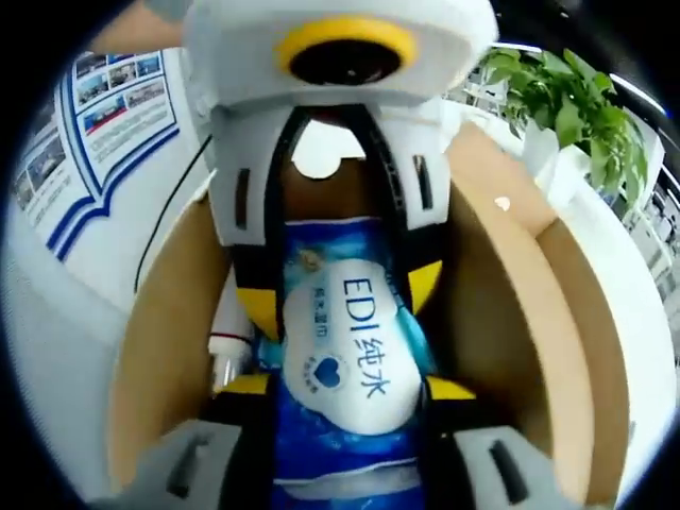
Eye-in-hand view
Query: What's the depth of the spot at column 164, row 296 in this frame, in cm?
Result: Approximately 8.5 centimeters
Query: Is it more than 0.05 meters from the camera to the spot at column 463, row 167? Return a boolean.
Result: True
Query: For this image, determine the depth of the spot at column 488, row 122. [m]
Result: Approximately 0.338 meters
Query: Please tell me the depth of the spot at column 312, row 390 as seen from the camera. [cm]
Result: Approximately 10.0 centimeters
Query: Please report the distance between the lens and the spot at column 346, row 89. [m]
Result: Approximately 0.060 meters
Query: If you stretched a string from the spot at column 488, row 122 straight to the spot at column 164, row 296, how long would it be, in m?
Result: Approximately 0.583 meters
